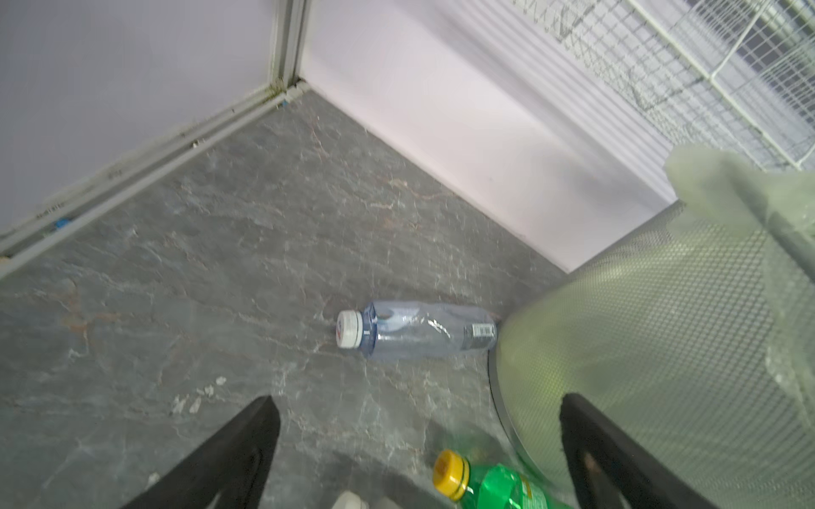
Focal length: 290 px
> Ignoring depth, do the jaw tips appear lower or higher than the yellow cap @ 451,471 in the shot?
Higher
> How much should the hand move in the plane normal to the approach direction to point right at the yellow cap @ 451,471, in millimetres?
Right by 35 millimetres, down by 179 millimetres
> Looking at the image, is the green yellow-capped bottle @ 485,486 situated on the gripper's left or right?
Right
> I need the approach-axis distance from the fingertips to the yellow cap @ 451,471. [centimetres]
Approximately 7.8 centimetres
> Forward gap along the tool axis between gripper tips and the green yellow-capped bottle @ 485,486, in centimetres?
Approximately 7.5 centimetres
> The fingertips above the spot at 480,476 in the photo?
Yes
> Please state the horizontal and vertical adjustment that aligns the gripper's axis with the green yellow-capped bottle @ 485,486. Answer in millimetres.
Right by 65 millimetres, down by 197 millimetres
